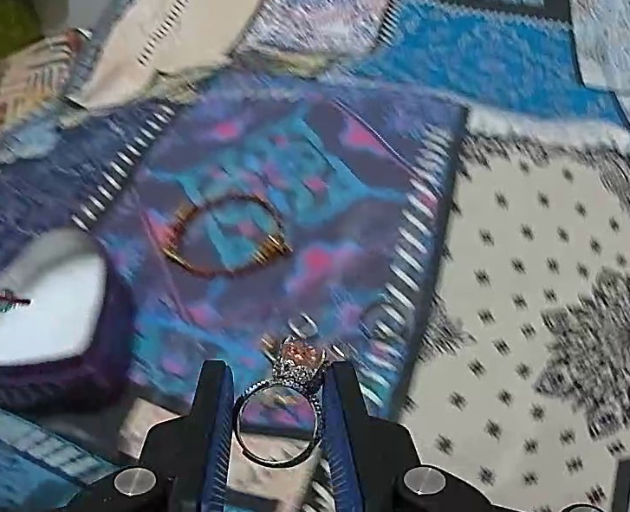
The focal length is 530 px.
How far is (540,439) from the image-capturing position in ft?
0.639

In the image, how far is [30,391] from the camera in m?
0.213

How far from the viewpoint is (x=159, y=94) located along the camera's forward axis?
15.82 inches

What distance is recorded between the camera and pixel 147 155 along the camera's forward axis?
346mm

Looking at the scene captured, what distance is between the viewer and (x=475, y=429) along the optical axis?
0.675 feet

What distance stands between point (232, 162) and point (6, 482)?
0.723ft

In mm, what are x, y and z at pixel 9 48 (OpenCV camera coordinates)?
(-997, -690, 1470)

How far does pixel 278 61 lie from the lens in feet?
1.558

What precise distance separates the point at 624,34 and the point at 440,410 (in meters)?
0.563

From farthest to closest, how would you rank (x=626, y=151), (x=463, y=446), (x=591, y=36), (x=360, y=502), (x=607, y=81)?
(x=591, y=36)
(x=607, y=81)
(x=626, y=151)
(x=463, y=446)
(x=360, y=502)

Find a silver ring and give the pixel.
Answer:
(282, 425)

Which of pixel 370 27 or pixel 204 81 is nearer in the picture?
pixel 204 81

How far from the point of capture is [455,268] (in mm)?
263

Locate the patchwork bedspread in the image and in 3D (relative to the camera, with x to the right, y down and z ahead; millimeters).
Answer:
(589, 230), at (147, -13, 258)

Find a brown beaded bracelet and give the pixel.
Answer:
(230,235)

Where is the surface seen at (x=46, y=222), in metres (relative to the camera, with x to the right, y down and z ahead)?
(-0.179, -0.022, 0.327)

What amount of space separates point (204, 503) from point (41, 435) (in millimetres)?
178

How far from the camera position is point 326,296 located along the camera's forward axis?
0.264 metres

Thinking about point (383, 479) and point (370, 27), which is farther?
point (370, 27)

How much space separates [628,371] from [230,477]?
0.551 ft
